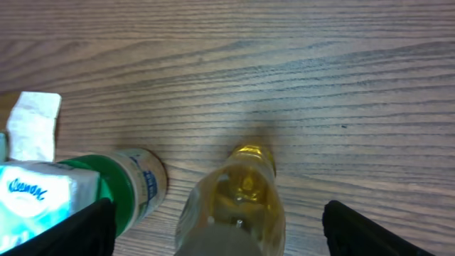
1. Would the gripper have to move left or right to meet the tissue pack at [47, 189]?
Left.
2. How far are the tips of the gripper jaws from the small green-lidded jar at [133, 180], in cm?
Around 10.3 cm.
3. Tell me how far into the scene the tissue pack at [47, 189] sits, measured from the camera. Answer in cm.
Around 12.3 cm.
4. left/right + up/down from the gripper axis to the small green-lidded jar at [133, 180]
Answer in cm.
Left: 6.9 cm, then down: 3.7 cm.
